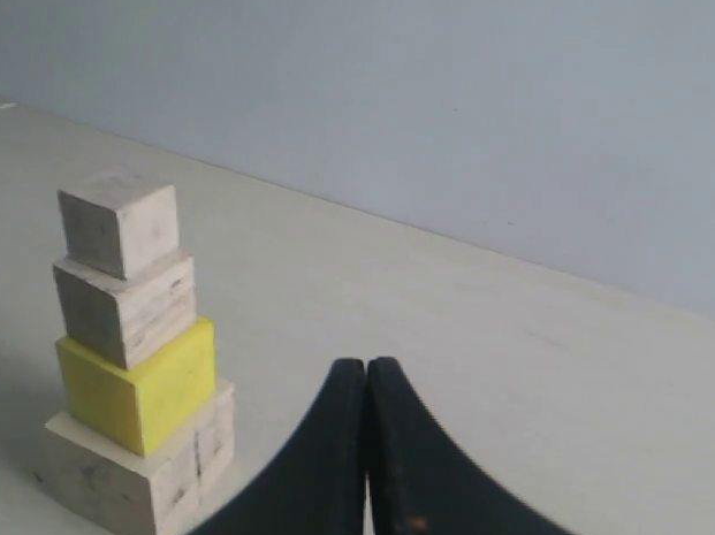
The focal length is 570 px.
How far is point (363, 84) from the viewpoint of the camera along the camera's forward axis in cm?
66.6

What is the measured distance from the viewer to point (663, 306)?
0.649 m

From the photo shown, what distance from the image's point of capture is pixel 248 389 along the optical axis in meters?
0.479

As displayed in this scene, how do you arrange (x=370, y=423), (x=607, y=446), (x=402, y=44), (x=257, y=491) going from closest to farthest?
1. (x=257, y=491)
2. (x=370, y=423)
3. (x=607, y=446)
4. (x=402, y=44)

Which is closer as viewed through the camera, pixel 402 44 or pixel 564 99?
pixel 564 99

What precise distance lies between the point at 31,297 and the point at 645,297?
64.8 cm

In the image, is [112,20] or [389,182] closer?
[389,182]

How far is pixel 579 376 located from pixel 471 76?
32.8 cm

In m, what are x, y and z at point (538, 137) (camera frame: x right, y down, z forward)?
(0.197, -0.142, 0.614)

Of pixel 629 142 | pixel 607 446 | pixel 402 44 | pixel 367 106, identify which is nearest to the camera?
pixel 607 446

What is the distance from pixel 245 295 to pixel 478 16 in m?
0.373

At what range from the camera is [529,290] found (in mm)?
646

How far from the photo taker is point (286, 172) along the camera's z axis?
30.60 inches

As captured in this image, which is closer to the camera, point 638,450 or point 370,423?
point 370,423

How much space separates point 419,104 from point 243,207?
0.258 metres

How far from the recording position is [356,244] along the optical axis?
27.03 inches

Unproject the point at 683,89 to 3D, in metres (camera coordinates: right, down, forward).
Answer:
(0.308, -0.169, 0.534)

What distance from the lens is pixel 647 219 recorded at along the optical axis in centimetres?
61.1

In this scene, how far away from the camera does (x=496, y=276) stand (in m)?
0.661

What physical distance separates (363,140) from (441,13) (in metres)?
0.178

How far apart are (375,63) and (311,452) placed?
62.2 centimetres

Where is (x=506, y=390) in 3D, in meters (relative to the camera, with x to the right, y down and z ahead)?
(0.132, 0.109, 0.512)

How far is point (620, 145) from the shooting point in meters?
0.584
